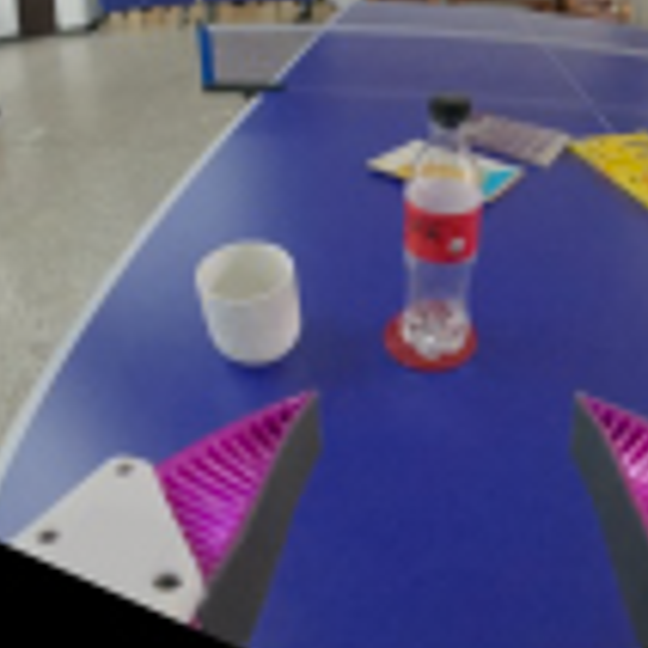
(1) The spot at pixel 119,180 is how far from the camera, in metres? No need to be exact.
Solution: 2.6
(2) Distance of the spot at pixel 559,198 from the lens, in metres? No need to be exact.
Solution: 0.7
(3) Does the camera see the spot at pixel 137,198 from a shorter distance than the spot at pixel 571,259? Write 1 for yes and 0 for no.
Solution: 0
(4) Depth to the spot at pixel 492,174, please. Answer in metres. No need to be exact.
Solution: 0.8
(5) Now find how far the spot at pixel 9,162 is from the spot at pixel 137,198. Answer in metres. No need to be exact.
Solution: 1.3
(6) Is the spot at pixel 9,162 nearer the camera than the spot at pixel 88,204 is? Write 1 for yes and 0 for no.
Solution: 0
